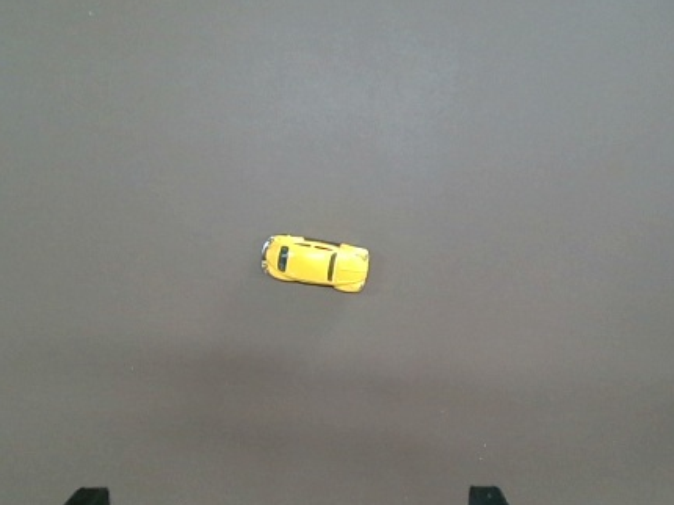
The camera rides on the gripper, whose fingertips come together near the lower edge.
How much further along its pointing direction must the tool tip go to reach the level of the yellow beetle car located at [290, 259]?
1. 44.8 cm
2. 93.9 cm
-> 1
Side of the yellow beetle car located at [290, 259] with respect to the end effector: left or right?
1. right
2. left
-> 2
